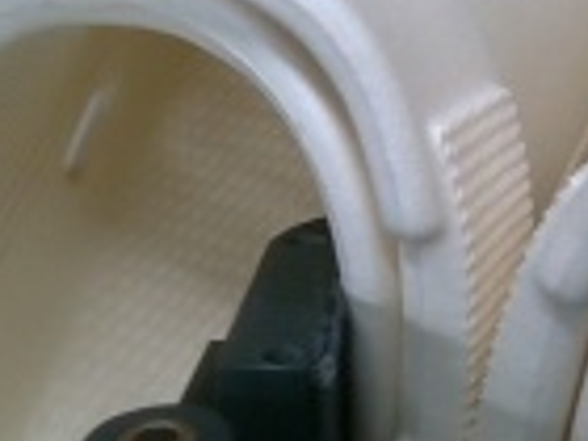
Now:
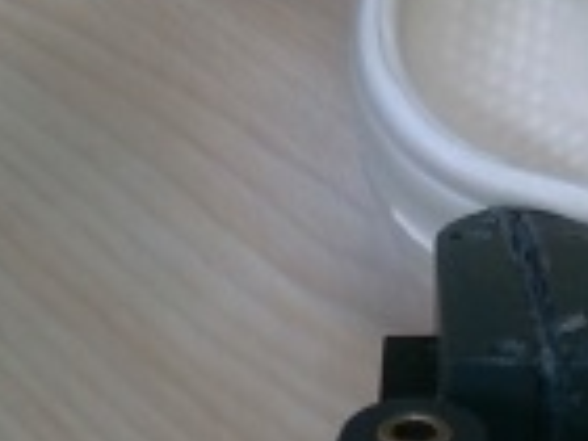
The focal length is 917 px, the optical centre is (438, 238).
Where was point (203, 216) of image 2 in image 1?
out of view
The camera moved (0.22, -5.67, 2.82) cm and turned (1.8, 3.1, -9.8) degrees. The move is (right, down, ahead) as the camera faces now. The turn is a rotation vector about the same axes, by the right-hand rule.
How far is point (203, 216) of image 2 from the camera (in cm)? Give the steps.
Match in image 1: out of view, so can't triangulate
Depth by eye ≈ 18.9 cm
